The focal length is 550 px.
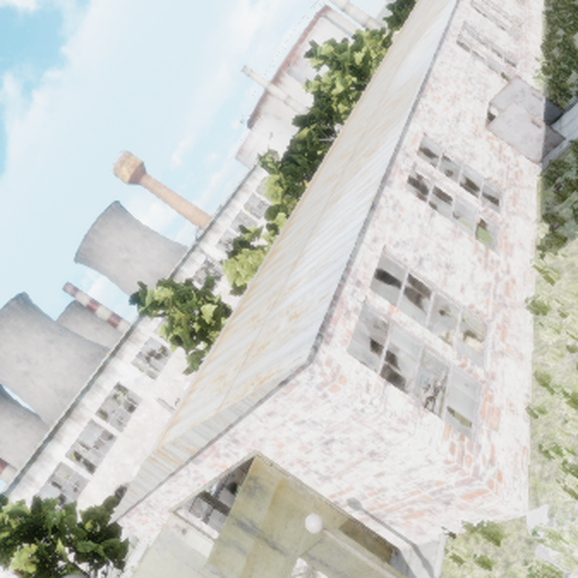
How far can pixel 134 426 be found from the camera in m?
42.8

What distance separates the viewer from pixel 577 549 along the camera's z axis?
9075mm

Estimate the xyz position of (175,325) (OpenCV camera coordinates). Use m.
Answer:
(-6.49, 2.04, 30.30)

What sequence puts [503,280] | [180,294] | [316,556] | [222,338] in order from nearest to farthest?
[316,556], [503,280], [222,338], [180,294]

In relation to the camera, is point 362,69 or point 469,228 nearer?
point 469,228

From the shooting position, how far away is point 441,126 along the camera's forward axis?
18.7 m

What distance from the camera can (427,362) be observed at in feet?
45.9

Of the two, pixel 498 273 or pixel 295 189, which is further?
pixel 295 189

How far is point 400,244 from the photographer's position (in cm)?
1363

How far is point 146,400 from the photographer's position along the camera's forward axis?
44636 mm

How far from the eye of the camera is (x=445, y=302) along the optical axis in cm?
1959

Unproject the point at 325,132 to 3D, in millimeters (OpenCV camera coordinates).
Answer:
(2892, -14092, 51131)

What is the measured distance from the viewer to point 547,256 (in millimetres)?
15705

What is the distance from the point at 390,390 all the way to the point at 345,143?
15600 mm

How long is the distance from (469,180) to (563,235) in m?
10.7

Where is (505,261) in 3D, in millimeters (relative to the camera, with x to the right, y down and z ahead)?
(5563, -709, 15671)

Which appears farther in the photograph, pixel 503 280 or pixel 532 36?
pixel 532 36

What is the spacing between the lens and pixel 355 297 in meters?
11.7

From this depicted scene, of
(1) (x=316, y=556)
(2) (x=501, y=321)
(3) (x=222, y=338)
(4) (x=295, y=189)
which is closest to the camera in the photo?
(1) (x=316, y=556)

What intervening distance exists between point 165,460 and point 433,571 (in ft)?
21.4

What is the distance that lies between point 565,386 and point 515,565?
3.80m

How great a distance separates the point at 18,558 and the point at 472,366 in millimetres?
17511

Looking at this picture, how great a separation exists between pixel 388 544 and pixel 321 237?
774 cm
